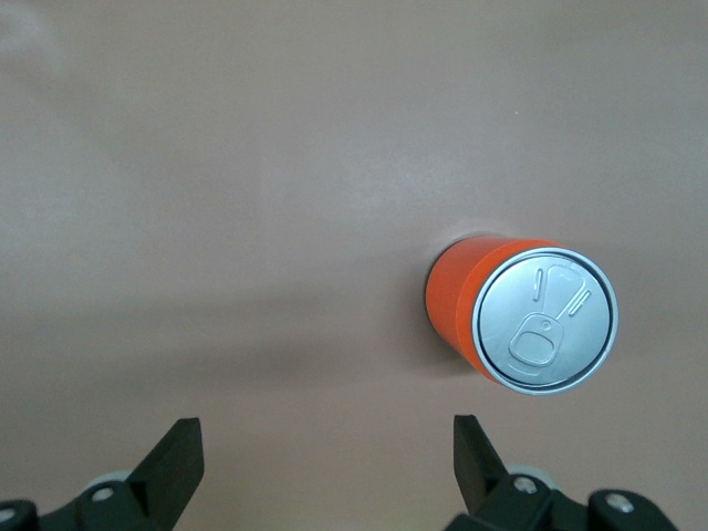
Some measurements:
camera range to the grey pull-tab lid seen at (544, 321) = 46.2 cm
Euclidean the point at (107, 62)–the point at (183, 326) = 39.5 cm
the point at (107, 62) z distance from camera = 60.5 cm
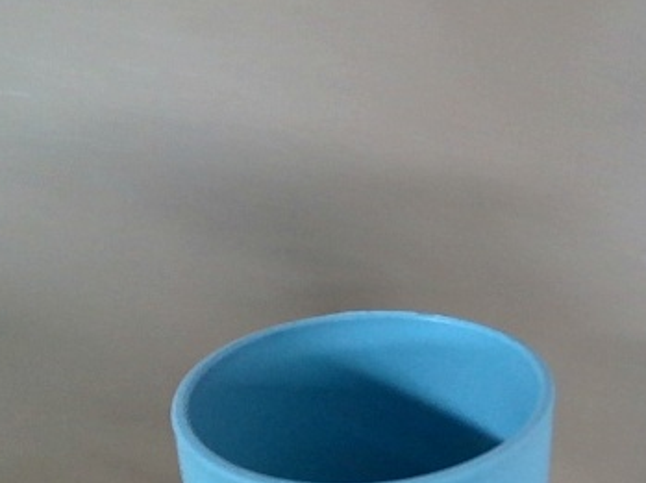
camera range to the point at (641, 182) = 25.4 cm
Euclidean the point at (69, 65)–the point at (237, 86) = 7.7 cm
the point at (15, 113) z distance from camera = 33.6 cm
